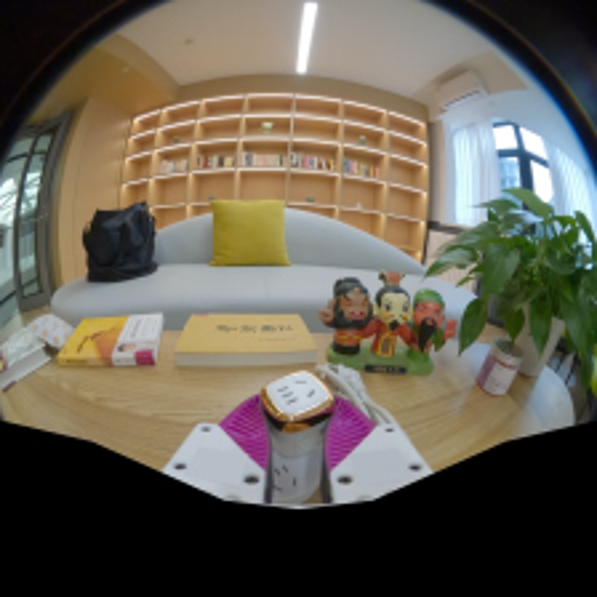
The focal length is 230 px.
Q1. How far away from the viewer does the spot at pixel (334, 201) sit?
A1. Depth: 243.7 centimetres.

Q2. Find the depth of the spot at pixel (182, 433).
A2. I'd say 18.2 centimetres.

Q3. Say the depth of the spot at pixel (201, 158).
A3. About 217.8 centimetres.

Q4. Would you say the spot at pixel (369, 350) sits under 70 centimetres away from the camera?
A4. yep

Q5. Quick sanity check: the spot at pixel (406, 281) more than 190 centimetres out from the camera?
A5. nope

